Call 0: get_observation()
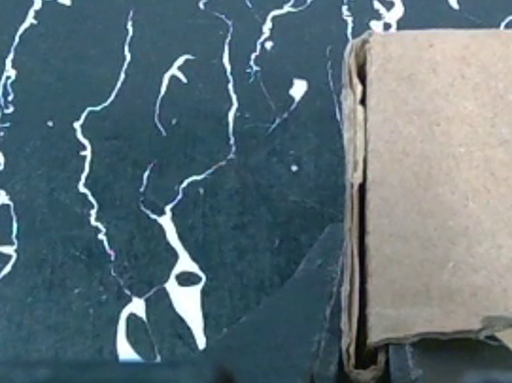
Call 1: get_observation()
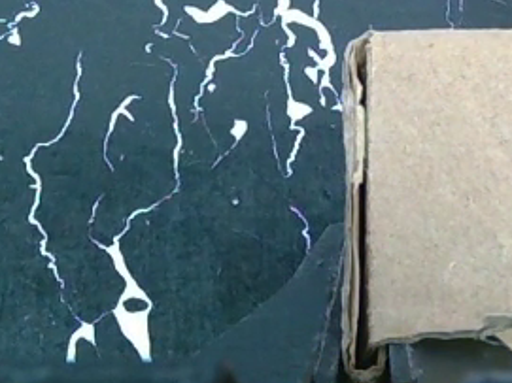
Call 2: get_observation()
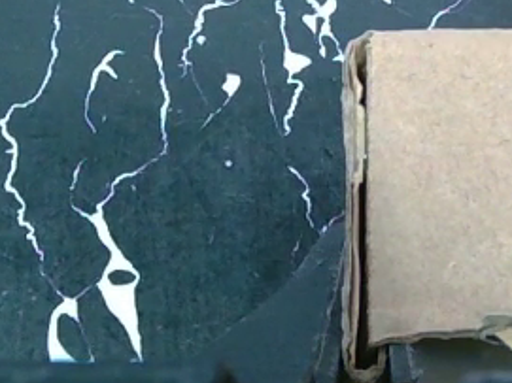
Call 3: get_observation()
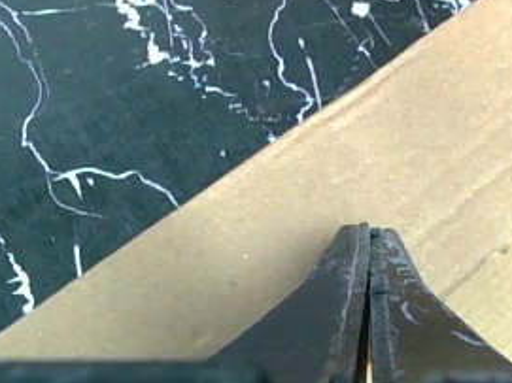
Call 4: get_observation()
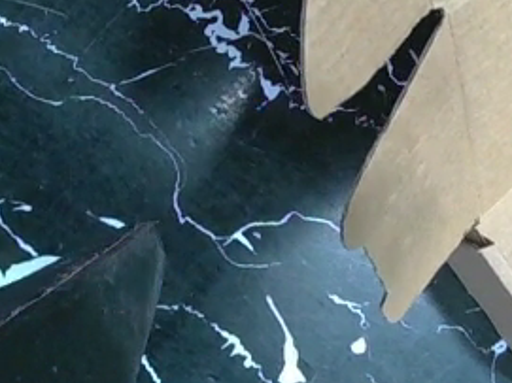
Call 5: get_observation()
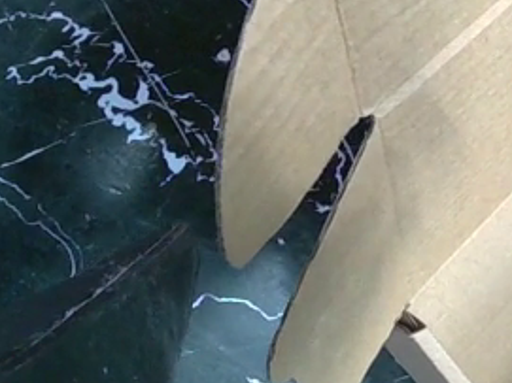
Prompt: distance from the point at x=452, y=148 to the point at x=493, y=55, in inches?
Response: 0.9 inches

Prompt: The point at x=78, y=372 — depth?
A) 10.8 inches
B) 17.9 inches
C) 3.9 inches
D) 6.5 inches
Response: C)

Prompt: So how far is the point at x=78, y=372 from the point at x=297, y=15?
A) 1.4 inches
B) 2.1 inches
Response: B)

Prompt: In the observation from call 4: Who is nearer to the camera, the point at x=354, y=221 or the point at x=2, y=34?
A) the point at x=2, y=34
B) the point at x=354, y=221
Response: B)

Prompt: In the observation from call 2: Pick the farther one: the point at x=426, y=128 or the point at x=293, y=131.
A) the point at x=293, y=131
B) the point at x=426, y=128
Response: A)

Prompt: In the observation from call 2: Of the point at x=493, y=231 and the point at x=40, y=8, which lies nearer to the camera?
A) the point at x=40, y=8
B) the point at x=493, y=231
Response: B)

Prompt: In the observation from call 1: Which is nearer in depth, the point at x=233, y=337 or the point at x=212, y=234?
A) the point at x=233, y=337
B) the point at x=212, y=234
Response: A)

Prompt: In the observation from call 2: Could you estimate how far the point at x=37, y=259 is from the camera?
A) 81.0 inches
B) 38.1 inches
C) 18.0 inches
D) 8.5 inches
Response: D)

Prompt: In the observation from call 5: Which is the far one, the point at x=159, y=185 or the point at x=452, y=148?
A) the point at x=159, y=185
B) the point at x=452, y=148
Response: A)

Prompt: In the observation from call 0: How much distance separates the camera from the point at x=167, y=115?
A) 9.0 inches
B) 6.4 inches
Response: A)

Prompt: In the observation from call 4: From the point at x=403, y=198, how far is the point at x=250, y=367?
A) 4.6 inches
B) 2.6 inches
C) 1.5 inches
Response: A)

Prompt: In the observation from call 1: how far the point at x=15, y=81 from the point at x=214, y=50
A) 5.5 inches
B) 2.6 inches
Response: B)

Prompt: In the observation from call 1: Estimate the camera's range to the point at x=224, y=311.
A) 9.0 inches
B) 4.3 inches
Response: A)

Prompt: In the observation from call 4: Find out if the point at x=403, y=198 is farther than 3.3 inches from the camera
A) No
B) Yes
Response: B)

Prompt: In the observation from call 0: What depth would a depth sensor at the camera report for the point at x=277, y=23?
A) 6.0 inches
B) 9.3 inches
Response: B)

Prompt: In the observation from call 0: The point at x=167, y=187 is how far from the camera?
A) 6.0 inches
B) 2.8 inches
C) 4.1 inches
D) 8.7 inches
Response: D)

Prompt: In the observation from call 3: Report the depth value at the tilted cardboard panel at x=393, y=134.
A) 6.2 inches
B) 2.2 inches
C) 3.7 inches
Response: A)

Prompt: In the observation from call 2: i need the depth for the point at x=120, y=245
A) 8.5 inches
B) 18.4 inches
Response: A)

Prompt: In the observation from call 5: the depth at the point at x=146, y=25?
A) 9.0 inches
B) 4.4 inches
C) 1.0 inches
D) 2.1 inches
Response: A)

